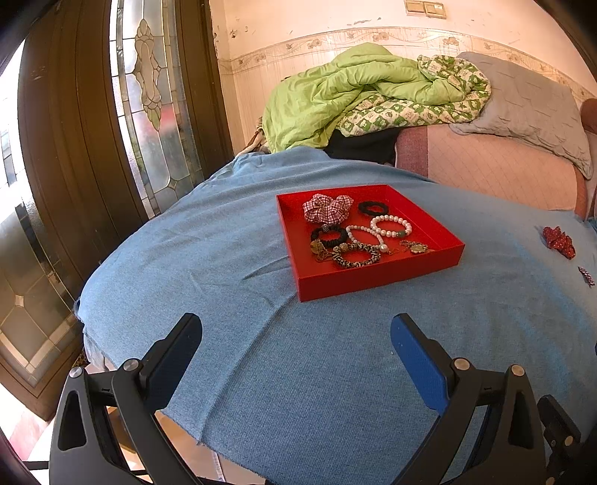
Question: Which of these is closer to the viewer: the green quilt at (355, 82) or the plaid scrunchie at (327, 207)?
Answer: plaid scrunchie

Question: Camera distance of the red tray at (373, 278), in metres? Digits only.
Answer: 0.249

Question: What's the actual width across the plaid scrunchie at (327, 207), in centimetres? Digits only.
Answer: 8.1

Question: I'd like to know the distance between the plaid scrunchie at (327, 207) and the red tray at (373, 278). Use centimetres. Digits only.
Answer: 16.7

